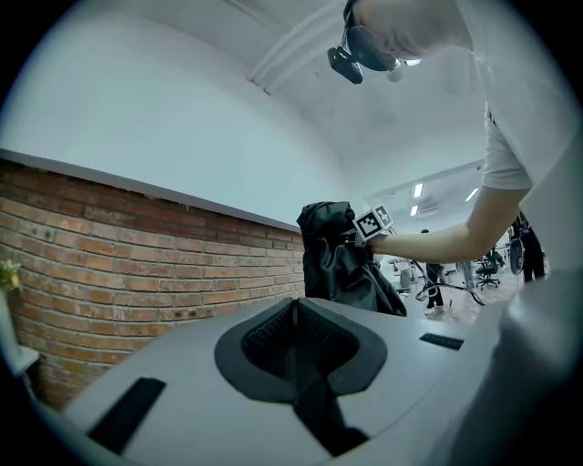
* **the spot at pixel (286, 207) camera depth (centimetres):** 86.8
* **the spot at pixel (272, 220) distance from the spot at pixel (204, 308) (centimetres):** 56.0
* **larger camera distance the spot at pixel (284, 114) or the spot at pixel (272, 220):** spot at pixel (284, 114)
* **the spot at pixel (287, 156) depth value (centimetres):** 101.0
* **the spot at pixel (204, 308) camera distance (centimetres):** 49.9
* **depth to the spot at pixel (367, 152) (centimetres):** 193.0
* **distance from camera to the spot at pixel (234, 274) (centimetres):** 64.5
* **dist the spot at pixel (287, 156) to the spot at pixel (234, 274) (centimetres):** 93.0
